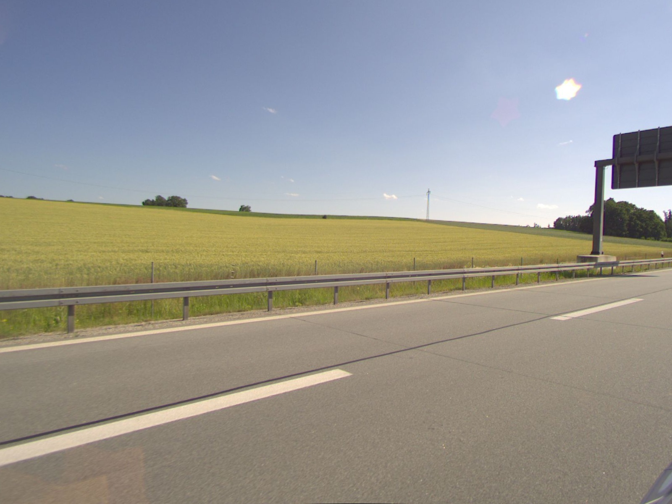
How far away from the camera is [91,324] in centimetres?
913

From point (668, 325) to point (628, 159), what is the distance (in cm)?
2711

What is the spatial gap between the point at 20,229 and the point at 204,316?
49849 mm

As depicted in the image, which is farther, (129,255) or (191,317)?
(129,255)

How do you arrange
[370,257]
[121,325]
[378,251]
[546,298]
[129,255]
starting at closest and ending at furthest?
[121,325], [546,298], [129,255], [370,257], [378,251]

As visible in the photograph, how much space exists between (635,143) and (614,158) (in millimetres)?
1708

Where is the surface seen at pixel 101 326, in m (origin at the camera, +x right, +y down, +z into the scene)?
(-4.82, 1.47, 8.89)

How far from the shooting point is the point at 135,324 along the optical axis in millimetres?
8540

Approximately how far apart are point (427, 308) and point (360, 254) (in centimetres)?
3006

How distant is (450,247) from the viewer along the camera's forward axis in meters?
56.1

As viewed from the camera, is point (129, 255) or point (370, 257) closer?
point (129, 255)

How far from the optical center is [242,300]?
1153 centimetres

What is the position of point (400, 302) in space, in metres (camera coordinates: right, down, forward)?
(1.76, 1.32, 11.27)

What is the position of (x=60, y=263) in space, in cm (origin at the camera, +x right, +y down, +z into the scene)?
(-1438, 60, 2261)

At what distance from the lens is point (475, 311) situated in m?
9.68

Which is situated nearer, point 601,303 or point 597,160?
point 601,303

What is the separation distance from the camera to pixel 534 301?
11.5m

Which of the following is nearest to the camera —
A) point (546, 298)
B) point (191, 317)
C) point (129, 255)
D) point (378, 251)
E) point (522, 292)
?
point (191, 317)

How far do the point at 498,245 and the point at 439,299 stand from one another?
54.9 m

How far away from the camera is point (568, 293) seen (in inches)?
526

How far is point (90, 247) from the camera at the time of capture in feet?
105

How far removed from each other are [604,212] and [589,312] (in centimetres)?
2563

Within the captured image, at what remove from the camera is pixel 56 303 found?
7435 millimetres
